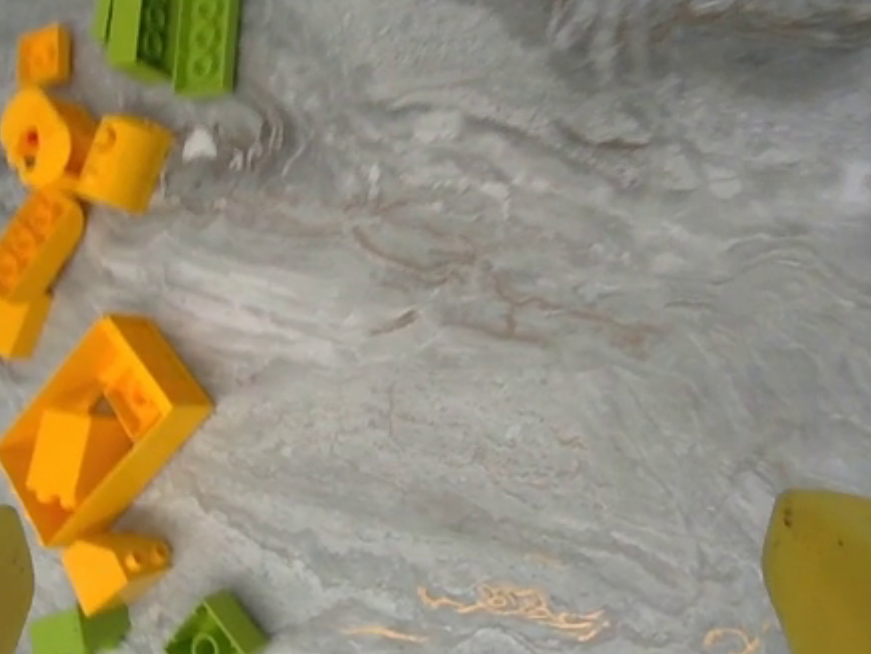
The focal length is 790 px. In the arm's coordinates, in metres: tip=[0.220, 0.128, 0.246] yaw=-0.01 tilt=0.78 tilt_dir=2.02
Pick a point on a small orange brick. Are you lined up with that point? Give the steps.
Small orange brick: pixel (59, 454)
Spot straight below the gripper: (641, 454)
Offset right in the picture ≈ -0.263 m
Offset up in the picture ≈ 0.003 m
Picture right, in the arm's axes = (cos(yaw), sin(yaw)) = (cos(-0.01), sin(-0.01)) = (1.000, -0.010)
Picture up, in the arm's axes = (-sin(yaw), cos(yaw)) = (0.010, 1.000)
Move = offset right × picture right + offset up × picture up = -0.263 × (1.000, -0.010) + 0.003 × (0.010, 1.000) = (-0.263, 0.006) m
Target = tip + move = (0.220, 0.128) + (-0.263, 0.006) = (-0.043, 0.134) m
Length of the move = √((-0.263)² + 0.006²) = 0.263 m
Lined up (within 0.02 m)? 0.263 ≥ 0.02, so no
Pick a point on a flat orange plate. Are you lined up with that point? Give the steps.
Flat orange plate: pixel (145, 388)
Spot straight below the gripper: (641, 454)
Offset right in the picture ≈ -0.212 m
Offset up in the picture ≈ 0.033 m
Picture right, in the arm's axes = (cos(yaw), sin(yaw)) = (cos(-0.01), sin(-0.01)) = (1.000, -0.010)
Picture up, in the arm's axes = (-sin(yaw), cos(yaw)) = (0.010, 1.000)
Move = offset right × picture right + offset up × picture up = -0.212 × (1.000, -0.010) + 0.033 × (0.010, 1.000) = (-0.212, 0.035) m
Target = tip + move = (0.220, 0.128) + (-0.212, 0.035) = (0.008, 0.163) m
Length of the move = √((-0.212)² + 0.035²) = 0.215 m
Lined up (within 0.02 m)? 0.215 ≥ 0.02, so no
